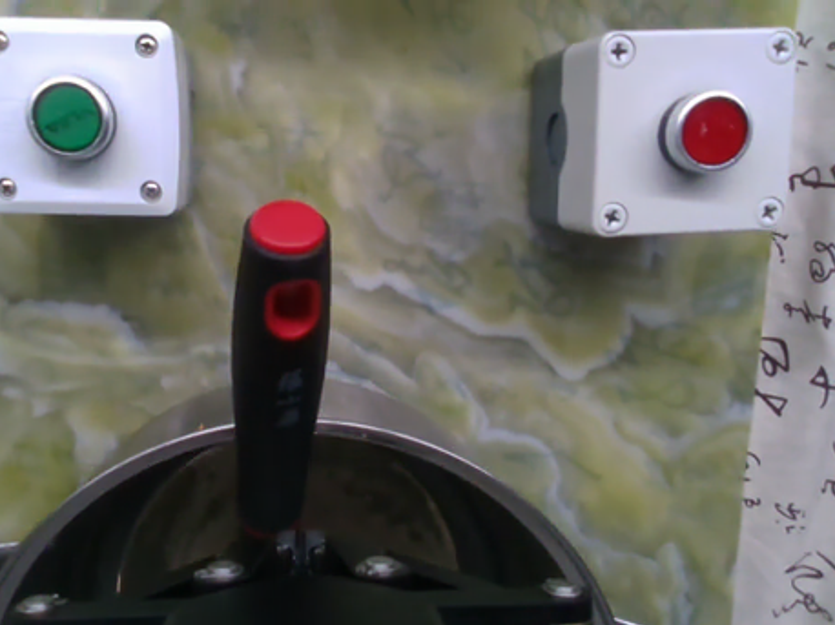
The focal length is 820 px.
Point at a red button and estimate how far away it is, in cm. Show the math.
Location: (717, 126)
Opposite edges: (715, 97), (715, 166)
Span in the image = 166 - 97 = 69 px
Real span ≈ 2.4 cm
Depth = focal length · real span / span in the image = 820 · 2.4 / 69 = 28.5 cm
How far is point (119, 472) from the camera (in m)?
0.271
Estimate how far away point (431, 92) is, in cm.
37.7
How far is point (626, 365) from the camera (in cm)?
40.6
